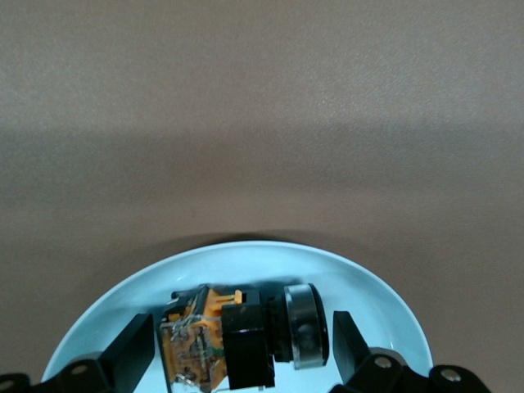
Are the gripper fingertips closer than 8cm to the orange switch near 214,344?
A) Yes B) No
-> A) Yes
